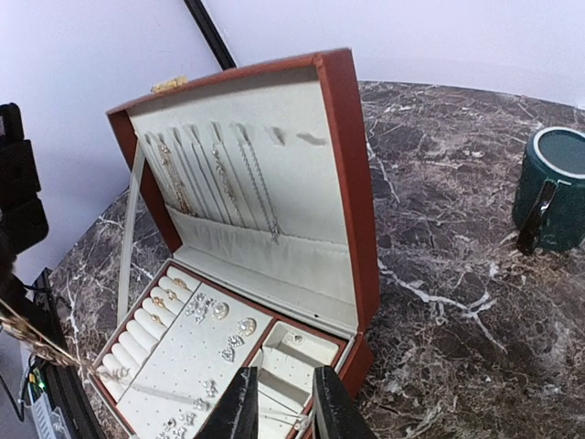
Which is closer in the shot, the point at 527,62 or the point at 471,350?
the point at 471,350

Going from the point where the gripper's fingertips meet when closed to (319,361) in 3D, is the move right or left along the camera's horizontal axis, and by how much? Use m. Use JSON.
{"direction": "right", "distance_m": 0.024}

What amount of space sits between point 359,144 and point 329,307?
0.126m

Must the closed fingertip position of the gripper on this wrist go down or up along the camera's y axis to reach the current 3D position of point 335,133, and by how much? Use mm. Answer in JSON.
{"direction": "up", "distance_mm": 88}

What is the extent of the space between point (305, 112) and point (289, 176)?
44mm

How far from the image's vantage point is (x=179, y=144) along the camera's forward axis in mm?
231

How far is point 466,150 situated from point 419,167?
0.071m

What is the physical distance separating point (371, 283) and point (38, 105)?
0.726 m

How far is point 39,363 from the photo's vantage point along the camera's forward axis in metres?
0.372

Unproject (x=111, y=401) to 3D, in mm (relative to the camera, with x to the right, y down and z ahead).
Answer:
(-159, 167, 224)

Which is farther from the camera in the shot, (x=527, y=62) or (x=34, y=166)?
(x=527, y=62)

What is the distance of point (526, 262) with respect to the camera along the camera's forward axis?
227 mm

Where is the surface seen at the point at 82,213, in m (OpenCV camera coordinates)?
(-0.483, -0.016, 0.647)

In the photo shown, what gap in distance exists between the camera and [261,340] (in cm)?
22.1

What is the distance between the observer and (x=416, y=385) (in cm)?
20.7

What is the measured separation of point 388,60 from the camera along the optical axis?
0.520 metres

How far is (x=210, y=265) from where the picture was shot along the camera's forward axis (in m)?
0.298

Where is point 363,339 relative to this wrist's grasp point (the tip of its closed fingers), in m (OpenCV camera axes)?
(0.054, 0.030, 0.105)

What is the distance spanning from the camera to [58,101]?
0.535 m

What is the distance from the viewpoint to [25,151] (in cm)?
10.9

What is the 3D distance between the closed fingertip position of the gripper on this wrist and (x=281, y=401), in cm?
12.5

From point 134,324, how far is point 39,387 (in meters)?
0.304

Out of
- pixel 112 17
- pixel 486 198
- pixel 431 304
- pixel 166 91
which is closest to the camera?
pixel 166 91

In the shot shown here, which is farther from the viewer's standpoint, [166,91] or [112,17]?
[112,17]

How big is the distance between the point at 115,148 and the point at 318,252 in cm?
66.3

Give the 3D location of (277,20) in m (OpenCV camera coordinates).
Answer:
(-0.015, -0.442, 0.599)

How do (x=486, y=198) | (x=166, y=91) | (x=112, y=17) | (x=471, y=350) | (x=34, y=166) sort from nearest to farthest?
1. (x=34, y=166)
2. (x=166, y=91)
3. (x=471, y=350)
4. (x=486, y=198)
5. (x=112, y=17)
